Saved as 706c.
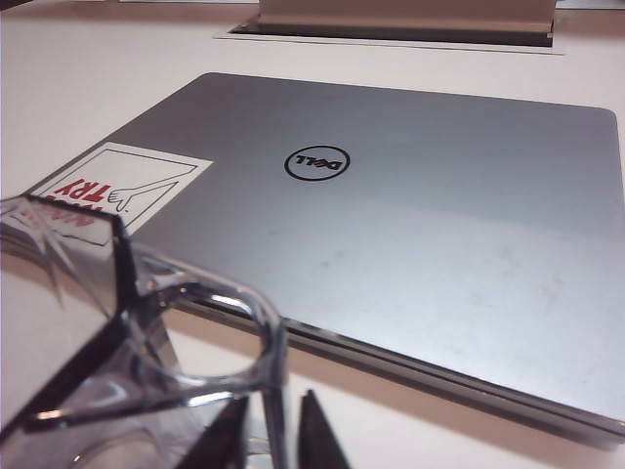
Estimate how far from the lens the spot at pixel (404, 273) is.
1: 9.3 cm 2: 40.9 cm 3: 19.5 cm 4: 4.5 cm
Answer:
3: 19.5 cm
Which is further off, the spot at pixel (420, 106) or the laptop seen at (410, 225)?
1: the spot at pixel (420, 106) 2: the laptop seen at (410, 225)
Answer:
1: the spot at pixel (420, 106)
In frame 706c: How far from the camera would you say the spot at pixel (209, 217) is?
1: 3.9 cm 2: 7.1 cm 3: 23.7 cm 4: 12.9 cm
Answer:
3: 23.7 cm
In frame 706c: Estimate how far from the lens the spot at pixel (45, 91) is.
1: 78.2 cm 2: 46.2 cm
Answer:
2: 46.2 cm
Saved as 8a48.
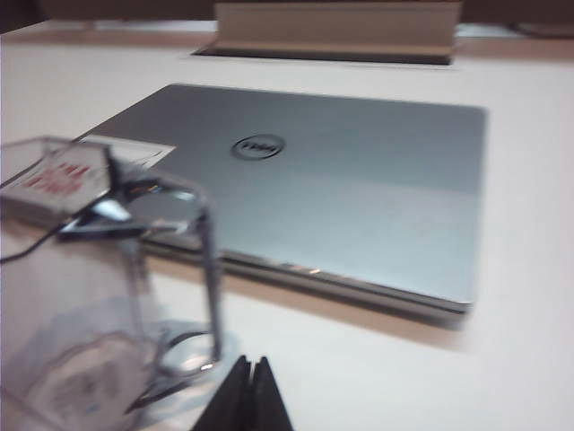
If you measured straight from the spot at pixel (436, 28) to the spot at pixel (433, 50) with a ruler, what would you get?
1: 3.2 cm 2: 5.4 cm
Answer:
1: 3.2 cm
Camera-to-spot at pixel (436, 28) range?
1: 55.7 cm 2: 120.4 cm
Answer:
1: 55.7 cm
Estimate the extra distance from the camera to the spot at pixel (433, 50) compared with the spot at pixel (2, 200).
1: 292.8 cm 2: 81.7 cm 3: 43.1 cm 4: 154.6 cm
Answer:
3: 43.1 cm
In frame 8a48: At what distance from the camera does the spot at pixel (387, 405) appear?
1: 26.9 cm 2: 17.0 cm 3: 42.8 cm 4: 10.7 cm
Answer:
2: 17.0 cm
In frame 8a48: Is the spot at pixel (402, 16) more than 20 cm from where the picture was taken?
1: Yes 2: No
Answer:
1: Yes
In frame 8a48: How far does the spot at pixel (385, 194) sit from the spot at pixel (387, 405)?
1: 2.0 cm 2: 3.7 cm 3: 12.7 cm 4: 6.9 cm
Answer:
3: 12.7 cm
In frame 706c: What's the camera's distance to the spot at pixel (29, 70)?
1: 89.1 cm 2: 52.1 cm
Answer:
2: 52.1 cm
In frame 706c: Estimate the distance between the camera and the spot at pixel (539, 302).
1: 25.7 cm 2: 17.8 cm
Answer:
2: 17.8 cm
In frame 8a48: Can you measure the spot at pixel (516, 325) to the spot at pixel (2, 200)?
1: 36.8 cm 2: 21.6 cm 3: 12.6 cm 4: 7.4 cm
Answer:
2: 21.6 cm
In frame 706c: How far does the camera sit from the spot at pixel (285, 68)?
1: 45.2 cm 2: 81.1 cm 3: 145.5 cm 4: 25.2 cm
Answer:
1: 45.2 cm
